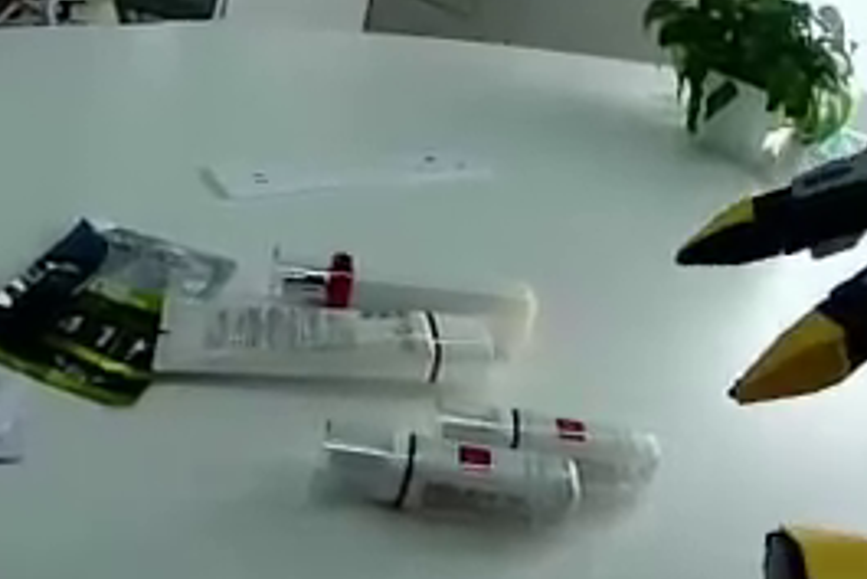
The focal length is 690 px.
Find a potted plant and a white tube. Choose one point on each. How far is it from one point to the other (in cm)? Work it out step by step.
Potted plant: at (763, 67), depth ≈ 92.5 cm
White tube: at (211, 335), depth ≈ 36.5 cm
Difference across the image ≈ 78.2 cm
Depth difference = 92.5 - 36.5 = 56.0 cm
Straight-line distance = √(difference across the image² + depth difference²) = √(78.2² + 56.0²) = 96.2 cm
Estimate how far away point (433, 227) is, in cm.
56.8
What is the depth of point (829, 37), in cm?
93.2
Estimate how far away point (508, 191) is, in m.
0.670
